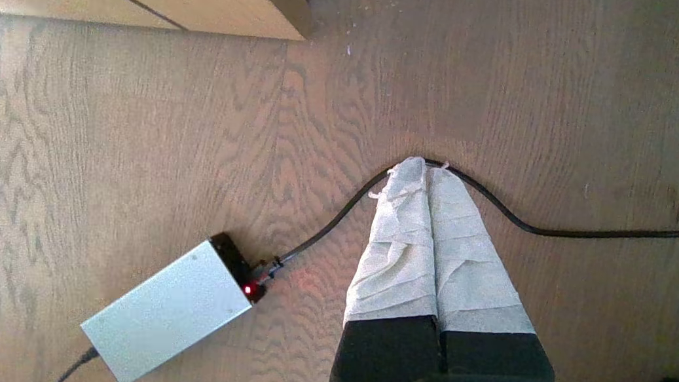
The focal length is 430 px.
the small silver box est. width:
3.9 in
